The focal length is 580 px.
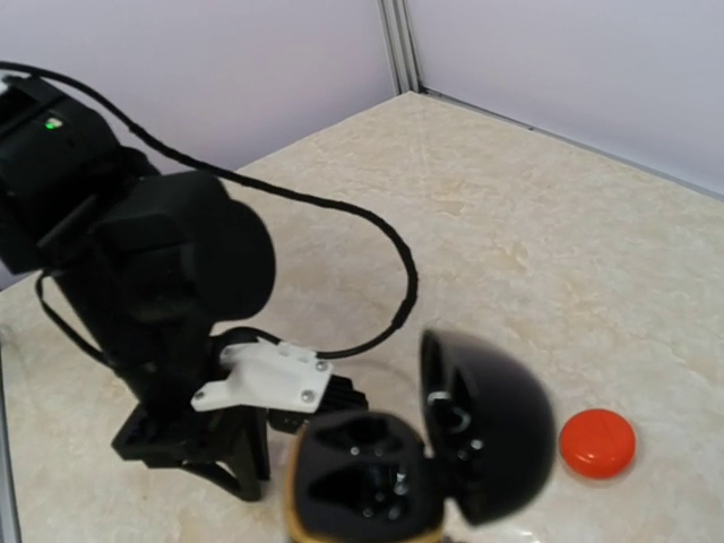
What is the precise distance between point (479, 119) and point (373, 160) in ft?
0.551

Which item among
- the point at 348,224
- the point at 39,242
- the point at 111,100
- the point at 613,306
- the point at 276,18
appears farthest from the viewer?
the point at 276,18

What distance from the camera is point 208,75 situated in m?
0.802

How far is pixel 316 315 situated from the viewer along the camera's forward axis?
0.534 meters

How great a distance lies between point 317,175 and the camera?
0.760 m

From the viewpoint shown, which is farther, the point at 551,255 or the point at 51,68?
the point at 51,68

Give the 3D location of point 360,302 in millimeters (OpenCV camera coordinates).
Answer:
(4, 28, 533)

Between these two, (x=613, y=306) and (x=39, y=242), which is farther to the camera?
(x=613, y=306)

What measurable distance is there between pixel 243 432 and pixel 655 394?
28.5 cm

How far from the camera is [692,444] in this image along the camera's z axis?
34.1 cm

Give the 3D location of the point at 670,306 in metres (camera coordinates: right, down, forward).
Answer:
(0.259, 0.028, 0.441)

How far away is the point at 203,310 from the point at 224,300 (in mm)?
11

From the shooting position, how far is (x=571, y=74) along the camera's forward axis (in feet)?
2.223

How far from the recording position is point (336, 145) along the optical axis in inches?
32.40

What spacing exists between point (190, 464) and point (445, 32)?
0.748 m

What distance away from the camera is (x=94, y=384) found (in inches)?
20.60

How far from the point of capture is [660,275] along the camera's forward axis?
1.547 ft

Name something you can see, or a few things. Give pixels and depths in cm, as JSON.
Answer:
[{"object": "red closed case", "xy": [598, 442], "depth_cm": 34.2}]
